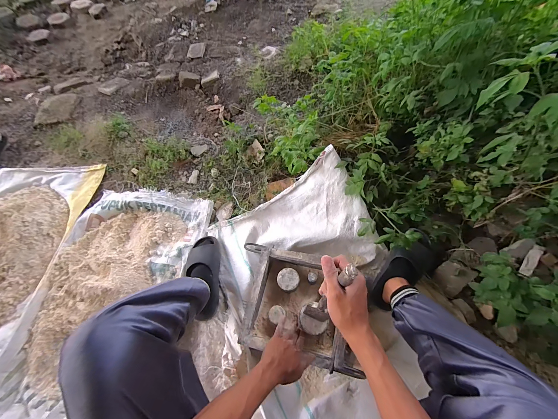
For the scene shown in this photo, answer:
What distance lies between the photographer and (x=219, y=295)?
737 millimetres

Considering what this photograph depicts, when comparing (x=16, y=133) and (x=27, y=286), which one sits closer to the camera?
(x=27, y=286)

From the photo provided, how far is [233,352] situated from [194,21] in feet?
6.318

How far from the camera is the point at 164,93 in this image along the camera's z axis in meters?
1.263

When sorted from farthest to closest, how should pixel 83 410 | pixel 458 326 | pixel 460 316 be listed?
1. pixel 460 316
2. pixel 458 326
3. pixel 83 410

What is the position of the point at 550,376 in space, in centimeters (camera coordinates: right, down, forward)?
(60.5, 37.2, 53.1)

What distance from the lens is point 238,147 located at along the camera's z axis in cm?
100.1

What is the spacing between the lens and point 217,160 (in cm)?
99.2

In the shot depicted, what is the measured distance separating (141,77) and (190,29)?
52.7 cm

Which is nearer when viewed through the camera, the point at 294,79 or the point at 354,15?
the point at 294,79

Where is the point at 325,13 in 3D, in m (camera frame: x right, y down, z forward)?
(0.278, -1.168, 1.429)

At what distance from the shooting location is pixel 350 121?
791 mm

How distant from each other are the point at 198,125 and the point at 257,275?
32.67 inches

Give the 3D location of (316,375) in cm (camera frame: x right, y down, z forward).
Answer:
(9.9, 43.5, 62.7)

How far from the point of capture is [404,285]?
0.588 meters

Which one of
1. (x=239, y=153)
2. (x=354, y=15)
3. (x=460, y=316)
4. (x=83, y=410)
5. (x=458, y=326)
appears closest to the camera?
(x=83, y=410)

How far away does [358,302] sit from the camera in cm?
34.1

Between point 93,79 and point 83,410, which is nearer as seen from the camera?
point 83,410

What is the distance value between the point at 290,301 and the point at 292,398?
22.5cm

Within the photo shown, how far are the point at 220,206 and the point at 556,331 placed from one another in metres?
0.999

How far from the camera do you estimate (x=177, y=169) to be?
39.43 inches

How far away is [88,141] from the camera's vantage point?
1.089 meters

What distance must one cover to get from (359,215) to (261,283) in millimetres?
337
